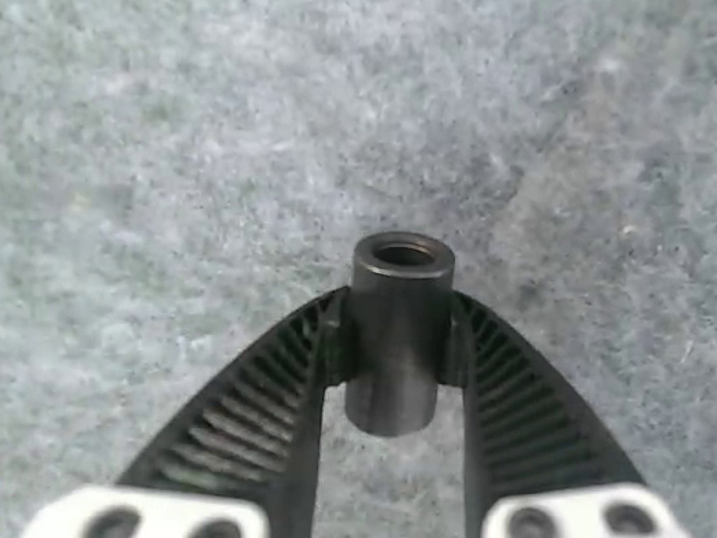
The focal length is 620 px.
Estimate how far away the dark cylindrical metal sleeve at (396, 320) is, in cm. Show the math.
Real span ≈ 3.9 cm
Edges: (385, 436), (406, 232)
Span in the image = √((406 - 385)² + (436 - 232)²) = 205 px
Distance = focal length · real span / span in the image = 620 · 3.9 / 205 = 11.8 cm
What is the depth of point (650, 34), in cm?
12.7
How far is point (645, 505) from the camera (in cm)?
7.5
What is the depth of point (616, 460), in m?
0.085
